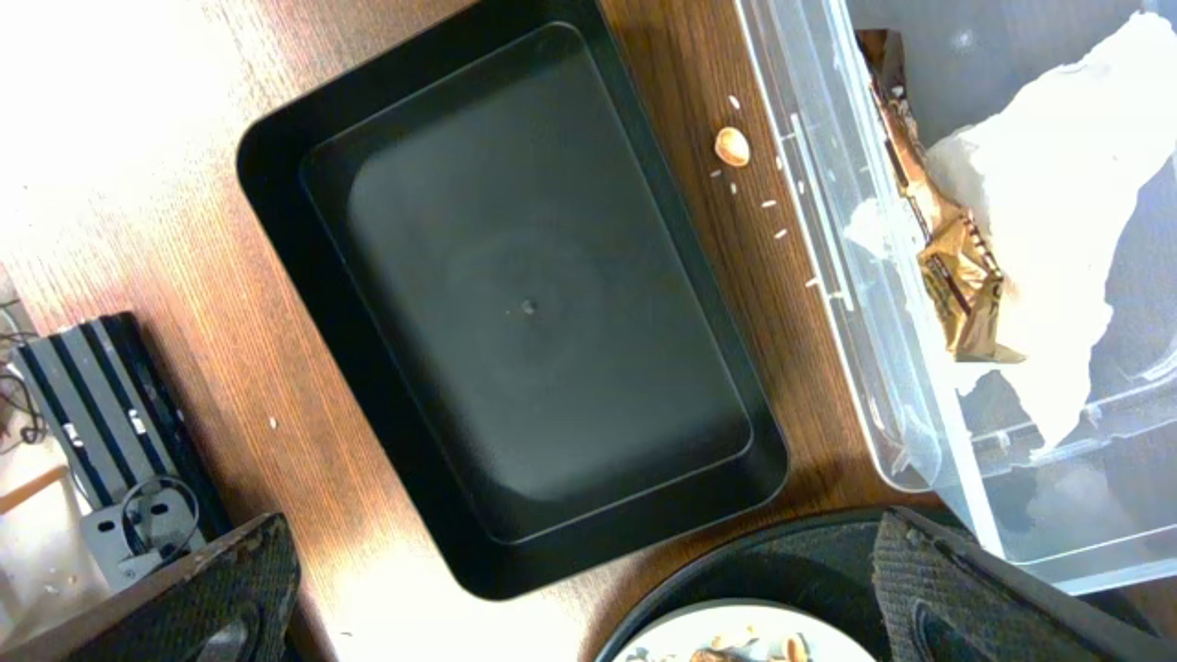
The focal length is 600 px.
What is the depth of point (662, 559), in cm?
35.1
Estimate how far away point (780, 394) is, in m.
0.33
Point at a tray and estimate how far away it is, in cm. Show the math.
Position in the image: (460, 184)
Edges: (398, 46), (616, 554)
Size in pixels = sqrt((616 - 398)^2 + (554 - 46)^2) = 553 px
Real size: about 27.4 cm
Distance from the camera = focal length * real size / size in pixels = 600 * 27.4 / 553 = 29.7 cm
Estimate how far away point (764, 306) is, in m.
0.32
